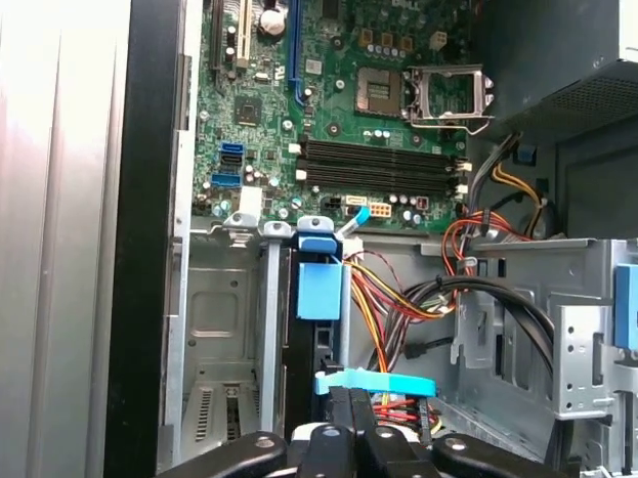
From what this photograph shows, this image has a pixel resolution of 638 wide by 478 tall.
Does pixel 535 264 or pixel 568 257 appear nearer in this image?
pixel 568 257

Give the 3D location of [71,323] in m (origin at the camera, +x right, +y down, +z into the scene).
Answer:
(-0.189, 0.065, 0.306)

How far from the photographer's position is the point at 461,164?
0.344 m

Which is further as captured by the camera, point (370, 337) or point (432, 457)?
point (370, 337)

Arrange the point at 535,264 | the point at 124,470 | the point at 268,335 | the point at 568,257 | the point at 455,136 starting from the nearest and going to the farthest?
1. the point at 124,470
2. the point at 268,335
3. the point at 568,257
4. the point at 535,264
5. the point at 455,136

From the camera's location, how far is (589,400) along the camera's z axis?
8.33 inches

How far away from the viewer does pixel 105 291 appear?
0.313 m

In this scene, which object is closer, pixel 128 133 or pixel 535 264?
pixel 128 133

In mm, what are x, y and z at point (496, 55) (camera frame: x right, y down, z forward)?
(149, -154, 340)

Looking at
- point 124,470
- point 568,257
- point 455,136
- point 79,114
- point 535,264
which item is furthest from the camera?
point 455,136

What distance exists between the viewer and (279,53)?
331 millimetres

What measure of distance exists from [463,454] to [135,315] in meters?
0.122

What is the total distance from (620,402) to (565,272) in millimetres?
77

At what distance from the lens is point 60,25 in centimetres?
31.5

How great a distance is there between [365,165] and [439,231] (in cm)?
9.2

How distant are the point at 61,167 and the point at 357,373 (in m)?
0.276

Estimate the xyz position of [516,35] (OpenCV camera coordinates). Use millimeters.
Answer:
(155, -160, 317)

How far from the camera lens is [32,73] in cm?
30.9

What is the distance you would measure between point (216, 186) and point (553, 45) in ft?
0.859

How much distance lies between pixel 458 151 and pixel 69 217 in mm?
326

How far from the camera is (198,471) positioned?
9.1cm

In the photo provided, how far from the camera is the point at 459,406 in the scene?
1.126ft

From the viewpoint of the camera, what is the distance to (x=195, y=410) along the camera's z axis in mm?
258
